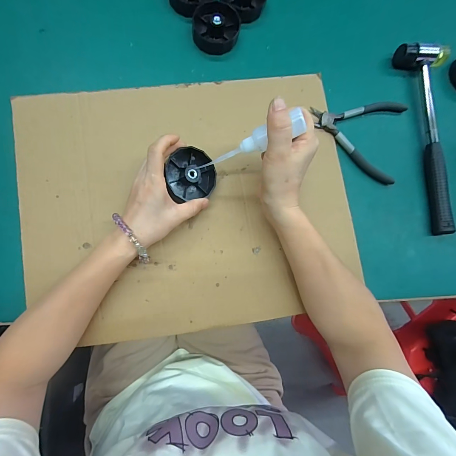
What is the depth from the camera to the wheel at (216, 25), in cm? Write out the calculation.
Edges: (216, 1), (216, 55)
True size across the line of sight ≈ 7.8 cm
Size in the image = 55 − 1 = 54 px
Focal length ≈ 260 px
Distance = focal length × true size ÷ size in the image = 260 × 7.8 ÷ 54 = 37.6 cm
